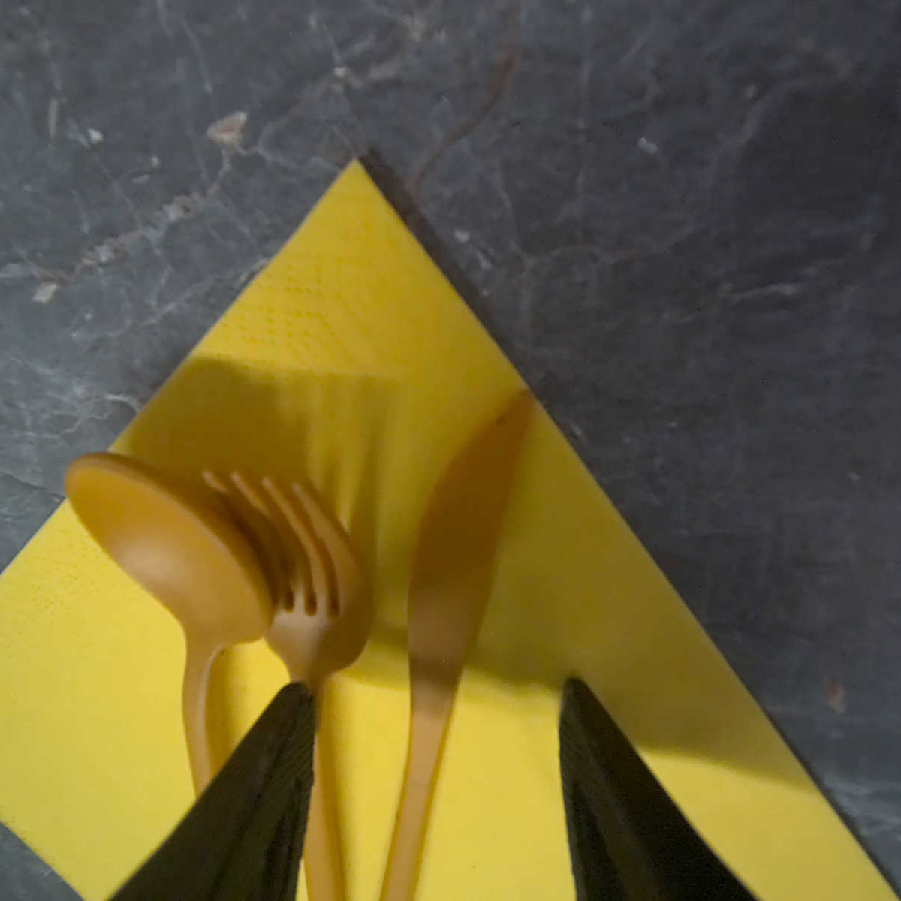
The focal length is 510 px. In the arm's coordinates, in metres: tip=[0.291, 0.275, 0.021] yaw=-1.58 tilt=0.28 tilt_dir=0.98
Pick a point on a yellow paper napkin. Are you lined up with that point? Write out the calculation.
Yellow paper napkin: pixel (346, 373)
Going straight down, the gripper lands at: (436, 698)
Error right in the image ≈ -0.015 m
Error up in the image ≈ 0.060 m
Image right, in the arm's axes = (cos(yaw), sin(yaw)) = (cos(-1.58), sin(-1.58)) = (-0.009, -1.000)
Image up, in the arm's axes = (-sin(yaw), cos(yaw)) = (1.000, -0.009)
Move = error right × image right + error up × image up = -0.015 × (-0.009, -1.000) + 0.060 × (1.000, -0.009) = (0.060, 0.014) m
Target = tip + move = (0.291, 0.275) + (0.060, 0.014) = (0.351, 0.289) m
Distance to move = √(0.060² + 0.014²) = 0.062 m
Lined up (within 0.02 m)? 0.062 ≥ 0.02, so no
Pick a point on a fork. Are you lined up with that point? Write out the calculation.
Fork: pixel (316, 636)
Going straight down, the gripper lands at: (436, 698)
Error right in the image ≈ -0.020 m
Error up in the image ≈ 0.016 m
Image right, in the arm's axes = (cos(yaw), sin(yaw)) = (cos(-1.58), sin(-1.58)) = (-0.009, -1.000)
Image up, in the arm's axes = (-sin(yaw), cos(yaw)) = (1.000, -0.009)
Move = error right × image right + error up × image up = -0.020 × (-0.009, -1.000) + 0.016 × (1.000, -0.009) = (0.016, 0.020) m
Target = tip + move = (0.291, 0.275) + (0.016, 0.020) = (0.307, 0.295) m
Distance to move = √(0.016² + 0.020²) = 0.026 m
Lined up (within 0.02 m)? 0.026 ≥ 0.02, so no
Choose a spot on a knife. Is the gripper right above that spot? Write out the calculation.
Knife: pixel (451, 577)
Going straight down, the gripper lands at: (436, 698)
Error right in the image ≈ 0.004 m
Error up in the image ≈ 0.026 m
Image right, in the arm's axes = (cos(yaw), sin(yaw)) = (cos(-1.58), sin(-1.58)) = (-0.009, -1.000)
Image up, in the arm's axes = (-sin(yaw), cos(yaw)) = (1.000, -0.009)
Move = error right × image right + error up × image up = 0.004 × (-0.009, -1.000) + 0.026 × (1.000, -0.009) = (0.026, -0.004) m
Target = tip + move = (0.291, 0.275) + (0.026, -0.004) = (0.317, 0.271) m
Distance to move = √(0.026² + (-0.004)²) = 0.026 m
Lined up (within 0.02 m)? 0.026 ≥ 0.02, so no
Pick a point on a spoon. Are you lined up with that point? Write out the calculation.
Spoon: pixel (166, 530)
Going straight down, the gripper lands at: (436, 698)
Error right in the image ≈ -0.043 m
Error up in the image ≈ 0.036 m
Image right, in the arm's axes = (cos(yaw), sin(yaw)) = (cos(-1.58), sin(-1.58)) = (-0.009, -1.000)
Image up, in the arm's axes = (-sin(yaw), cos(yaw)) = (1.000, -0.009)
Move = error right × image right + error up × image up = -0.043 × (-0.009, -1.000) + 0.036 × (1.000, -0.009) = (0.036, 0.043) m
Target = tip + move = (0.291, 0.275) + (0.036, 0.043) = (0.327, 0.318) m
Distance to move = √(0.036² + 0.043²) = 0.056 m
Lined up (within 0.02 m)? 0.056 ≥ 0.02, so no
